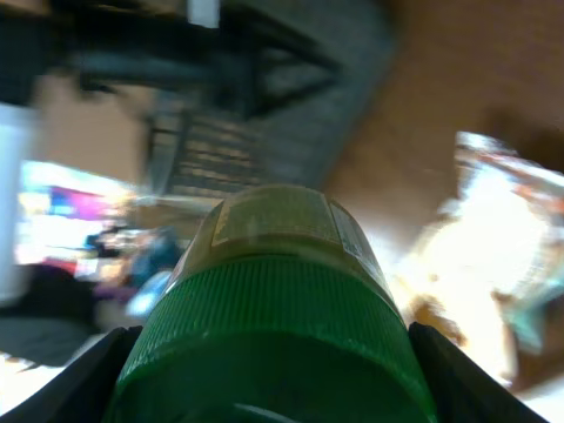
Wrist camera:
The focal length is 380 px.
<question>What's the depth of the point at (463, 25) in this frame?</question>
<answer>47.4 cm</answer>
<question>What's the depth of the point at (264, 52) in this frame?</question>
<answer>26.8 cm</answer>
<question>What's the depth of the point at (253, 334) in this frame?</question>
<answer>7.7 cm</answer>
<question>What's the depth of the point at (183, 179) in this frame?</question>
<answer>55.8 cm</answer>
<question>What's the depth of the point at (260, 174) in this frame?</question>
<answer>61.3 cm</answer>
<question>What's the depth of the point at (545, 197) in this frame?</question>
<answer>31.8 cm</answer>
